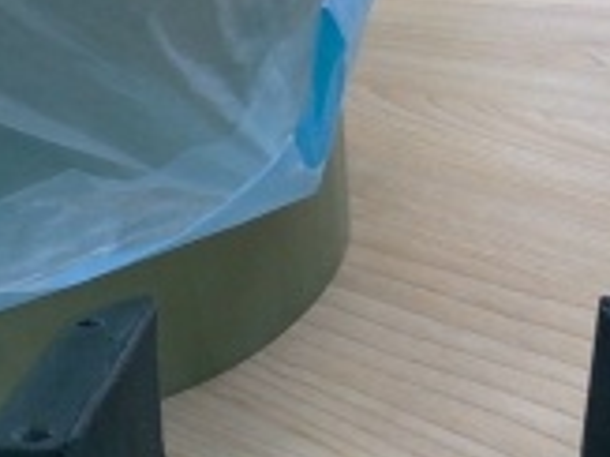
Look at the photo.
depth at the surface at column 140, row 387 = 9 centimetres
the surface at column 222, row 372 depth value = 23 centimetres
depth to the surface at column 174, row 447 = 21 centimetres
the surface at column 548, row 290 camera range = 23 centimetres
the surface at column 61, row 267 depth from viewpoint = 17 centimetres
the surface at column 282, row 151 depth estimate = 17 centimetres
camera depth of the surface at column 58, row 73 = 16 centimetres
